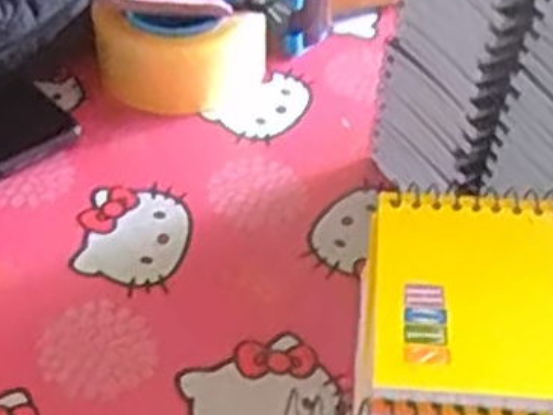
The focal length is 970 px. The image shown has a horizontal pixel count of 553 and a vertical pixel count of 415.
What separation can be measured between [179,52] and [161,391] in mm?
264

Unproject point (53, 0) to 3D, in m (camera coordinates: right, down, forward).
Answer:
(-0.150, -0.137, 0.663)

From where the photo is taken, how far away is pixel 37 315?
0.540m

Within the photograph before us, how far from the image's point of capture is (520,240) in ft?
0.997

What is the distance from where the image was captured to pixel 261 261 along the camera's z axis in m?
0.575

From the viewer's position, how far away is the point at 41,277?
1.848 ft

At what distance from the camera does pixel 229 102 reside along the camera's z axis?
68.4cm

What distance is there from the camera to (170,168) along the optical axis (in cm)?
63.7

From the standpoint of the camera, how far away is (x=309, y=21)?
74.5 centimetres

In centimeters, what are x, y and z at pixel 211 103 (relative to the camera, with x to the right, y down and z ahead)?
(-4.6, -7.1, 68.5)

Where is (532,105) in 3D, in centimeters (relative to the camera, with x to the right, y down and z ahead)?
(13.1, -5.2, 50.9)

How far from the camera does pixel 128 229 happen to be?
59.4 cm

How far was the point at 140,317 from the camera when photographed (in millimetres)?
543
